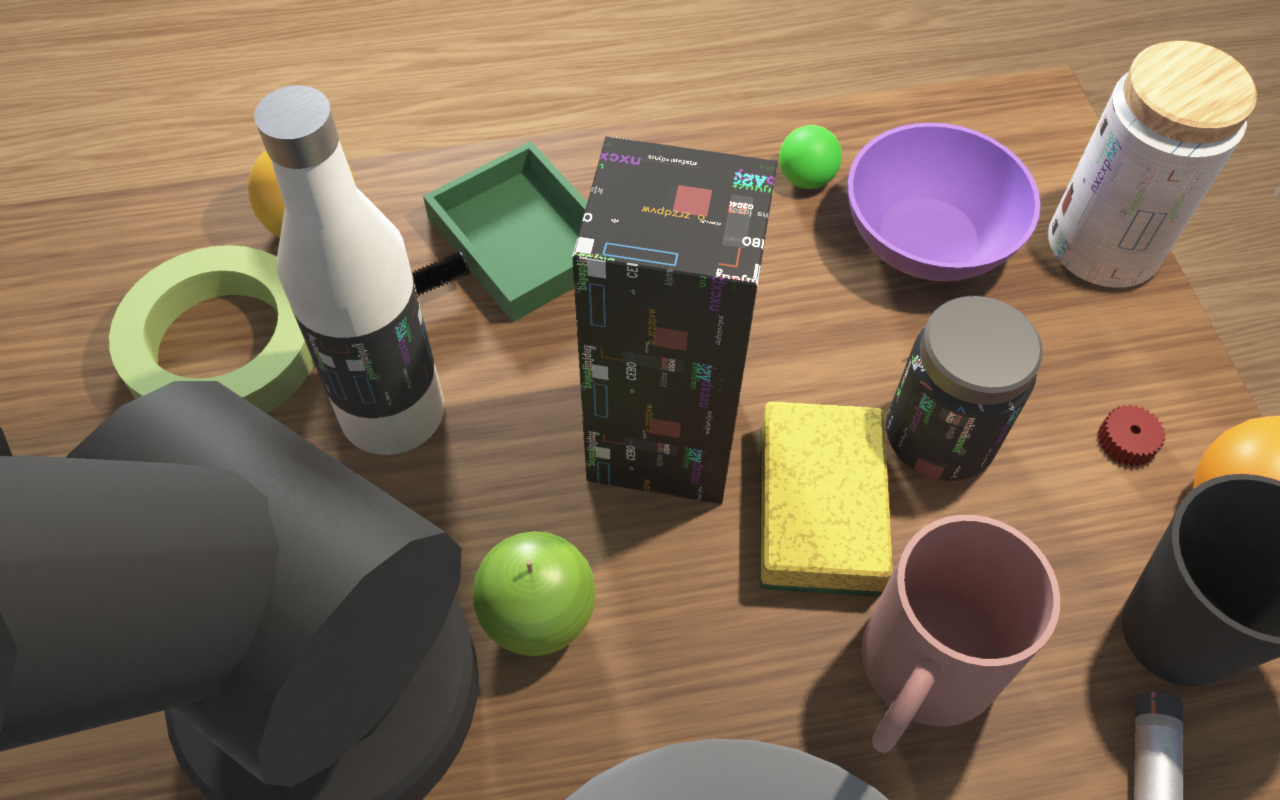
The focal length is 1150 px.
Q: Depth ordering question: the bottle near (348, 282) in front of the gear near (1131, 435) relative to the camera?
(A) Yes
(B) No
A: (A) Yes
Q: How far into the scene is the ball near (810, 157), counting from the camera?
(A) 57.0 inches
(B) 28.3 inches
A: (B) 28.3 inches
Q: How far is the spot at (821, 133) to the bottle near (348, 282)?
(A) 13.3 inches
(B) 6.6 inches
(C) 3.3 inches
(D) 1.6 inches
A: (A) 13.3 inches
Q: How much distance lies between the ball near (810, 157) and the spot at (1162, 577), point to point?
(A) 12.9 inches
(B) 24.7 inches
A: (A) 12.9 inches
